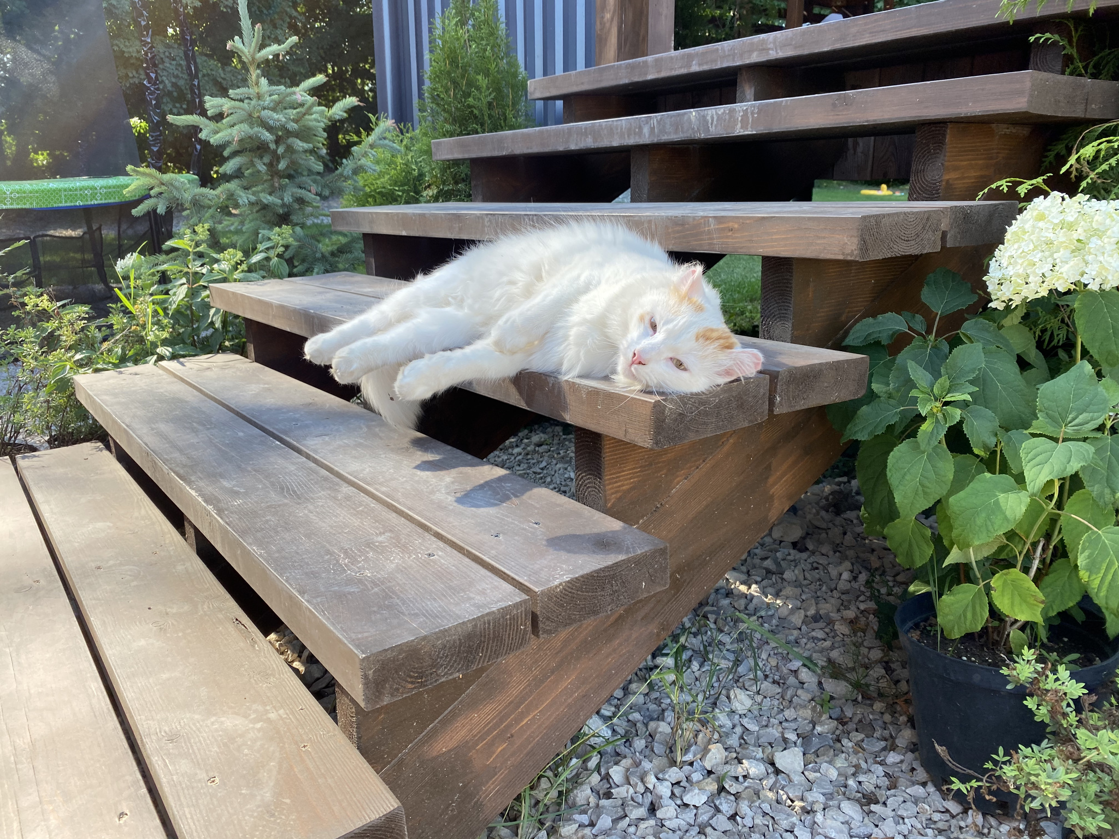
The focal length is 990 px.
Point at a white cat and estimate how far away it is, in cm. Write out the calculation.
Pixel: (541, 320)
Endpoints: (309, 340), (718, 307)
Apparent span = √((718 - 309)² + (340 - 307)²) = 410 px
Actual span ≈ 42.0 cm
Depth = focal length × actual span / apparent span = 990 × 42.0 / 410 = 101.4 cm
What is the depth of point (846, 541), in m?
1.396
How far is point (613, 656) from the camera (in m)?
0.965
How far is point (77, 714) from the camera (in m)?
0.780
